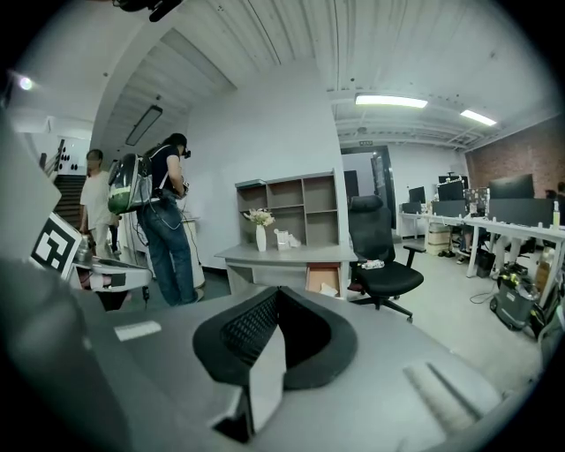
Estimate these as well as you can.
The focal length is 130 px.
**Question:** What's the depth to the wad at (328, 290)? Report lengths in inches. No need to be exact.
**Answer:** roughly 27 in

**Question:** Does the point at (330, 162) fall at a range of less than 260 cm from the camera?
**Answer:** yes

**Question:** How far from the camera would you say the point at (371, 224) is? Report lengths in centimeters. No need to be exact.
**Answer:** roughly 124 cm

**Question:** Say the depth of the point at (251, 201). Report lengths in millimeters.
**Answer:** roughly 1331 mm

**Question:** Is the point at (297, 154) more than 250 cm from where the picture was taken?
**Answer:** no

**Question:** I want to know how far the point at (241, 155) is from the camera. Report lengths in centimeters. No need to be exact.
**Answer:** roughly 132 cm

